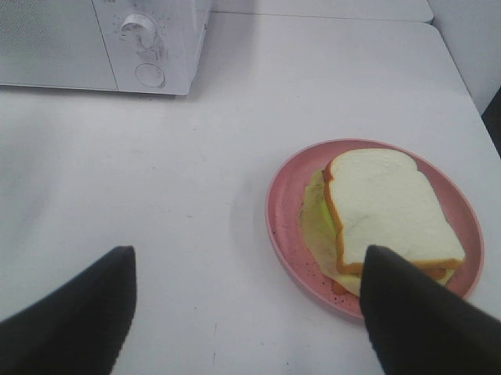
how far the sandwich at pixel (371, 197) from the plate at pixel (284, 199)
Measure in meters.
approx 0.093 meters
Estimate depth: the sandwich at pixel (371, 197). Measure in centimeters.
It's about 37.1 centimeters away.
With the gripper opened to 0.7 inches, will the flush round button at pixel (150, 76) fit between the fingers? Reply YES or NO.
NO
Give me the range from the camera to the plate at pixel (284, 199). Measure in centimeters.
Roughly 42.1 centimeters from the viewpoint.
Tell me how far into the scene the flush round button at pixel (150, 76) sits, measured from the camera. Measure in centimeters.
The depth is 49.4 centimeters.
